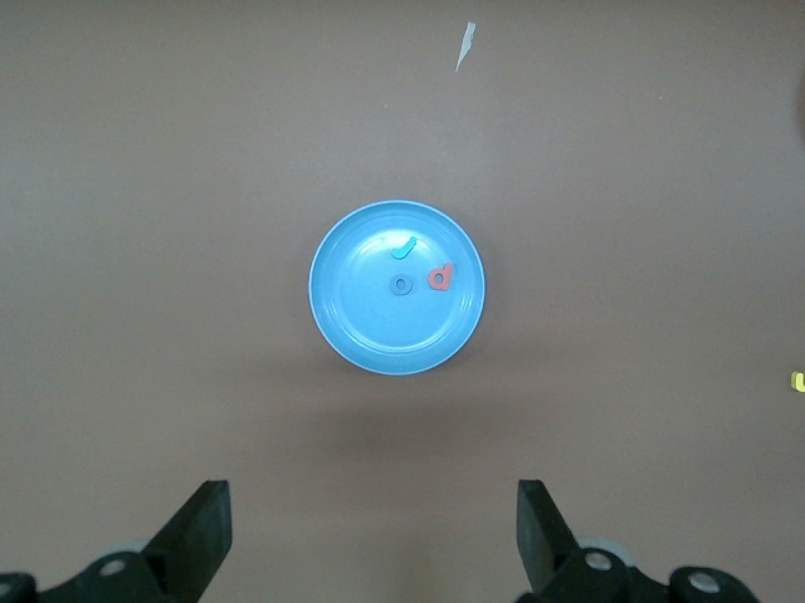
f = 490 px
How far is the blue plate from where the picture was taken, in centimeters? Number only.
56.4

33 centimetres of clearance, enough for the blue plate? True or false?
true

